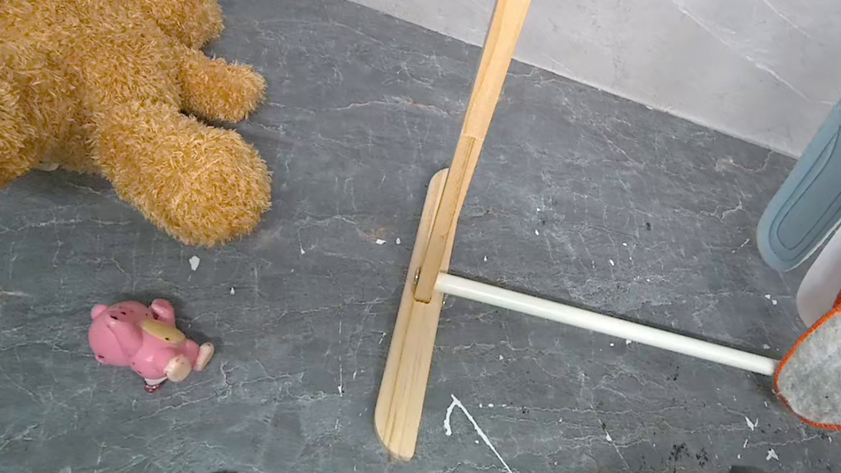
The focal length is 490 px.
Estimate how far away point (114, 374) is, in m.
0.298
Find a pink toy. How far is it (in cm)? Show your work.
Pixel: (134, 337)
Endpoints: (107, 305), (182, 380)
Size in pixels = √((182 − 107)² + (380 − 305)²) = 106 px
Actual size ≈ 5.7 cm
Depth = focal length × actual size / size in pixels = 490 × 5.7 / 106 = 26.3 cm
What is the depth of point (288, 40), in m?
0.491
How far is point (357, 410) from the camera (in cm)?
32.2
